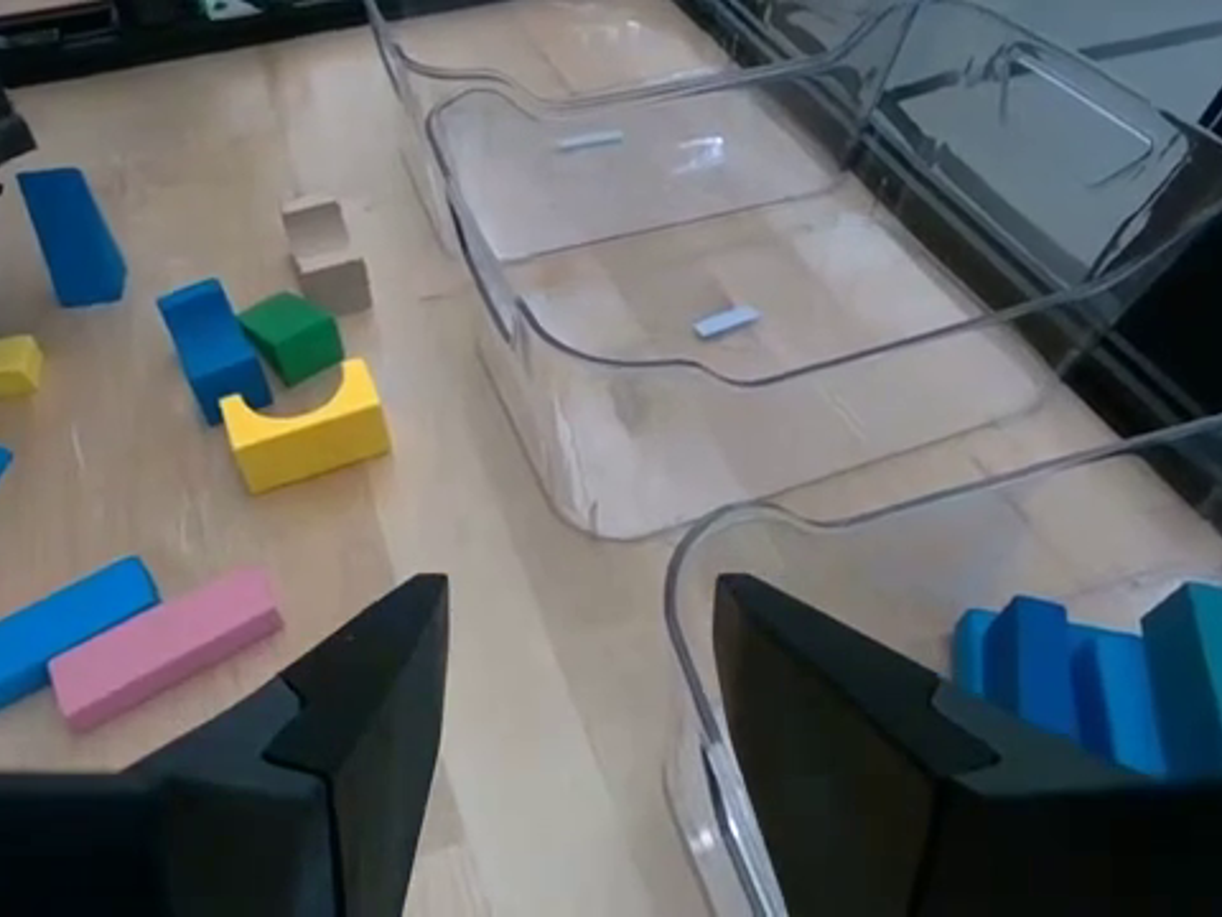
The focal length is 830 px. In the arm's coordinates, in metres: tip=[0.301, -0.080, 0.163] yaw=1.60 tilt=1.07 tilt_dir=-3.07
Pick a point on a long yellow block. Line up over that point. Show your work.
Long yellow block: pixel (286, 447)
Spot straight below the gripper: (589, 909)
Offset right in the picture: about -0.107 m
Offset up in the picture: about 0.158 m
Picture right, in the arm's axes = (cos(yaw), sin(yaw)) = (cos(1.60), sin(1.60)) = (-0.029, 1.000)
Picture up, in the arm's axes = (-sin(yaw), cos(yaw)) = (-1.000, -0.029)
Move = offset right * picture right + offset up * picture up = -0.107 * (-0.029, 1.000) + 0.158 * (-1.000, -0.029) = (-0.155, -0.112) m
Target = tip + move = (0.301, -0.080) + (-0.155, -0.112) = (0.146, -0.192) m
Length of the move = sqrt((-0.155)^2 + (-0.112)^2) = 0.191 m
Lined up before moving (within 0.02 m)? 0.191 >= 0.02, so no
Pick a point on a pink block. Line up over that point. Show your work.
Pink block: pixel (184, 635)
Spot straight below the gripper: (589, 909)
Offset right in the picture: about -0.134 m
Offset up in the picture: about 0.082 m
Picture right, in the arm's axes = (cos(yaw), sin(yaw)) = (cos(1.60), sin(1.60)) = (-0.029, 1.000)
Picture up, in the arm's axes = (-sin(yaw), cos(yaw)) = (-1.000, -0.029)
Move = offset right * picture right + offset up * picture up = -0.134 * (-0.029, 1.000) + 0.082 * (-1.000, -0.029) = (-0.078, -0.136) m
Target = tip + move = (0.301, -0.080) + (-0.078, -0.136) = (0.223, -0.216) m
Length of the move = sqrt((-0.078)^2 + (-0.136)^2) = 0.157 m
Lined up before moving (within 0.02 m)? 0.157 >= 0.02, so no
